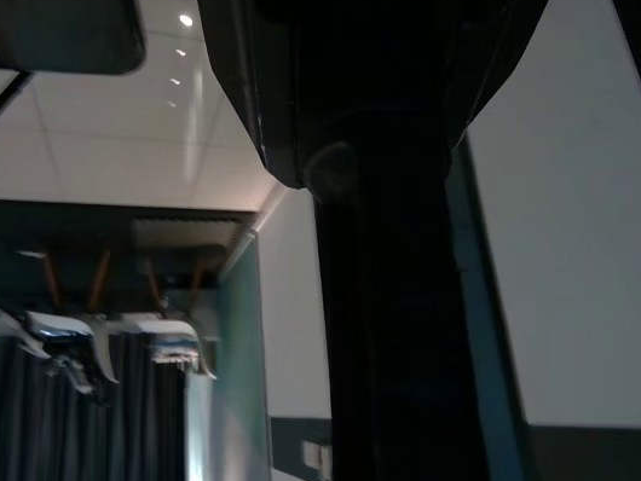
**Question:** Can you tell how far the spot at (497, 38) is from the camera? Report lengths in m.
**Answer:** 0.068m

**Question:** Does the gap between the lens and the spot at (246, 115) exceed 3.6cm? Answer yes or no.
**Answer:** yes

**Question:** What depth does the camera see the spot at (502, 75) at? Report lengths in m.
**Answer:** 0.075m

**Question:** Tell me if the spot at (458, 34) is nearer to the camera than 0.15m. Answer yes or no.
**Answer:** yes

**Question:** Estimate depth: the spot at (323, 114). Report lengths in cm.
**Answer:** 6.8cm

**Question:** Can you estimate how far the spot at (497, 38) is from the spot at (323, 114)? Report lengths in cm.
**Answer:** 2.7cm

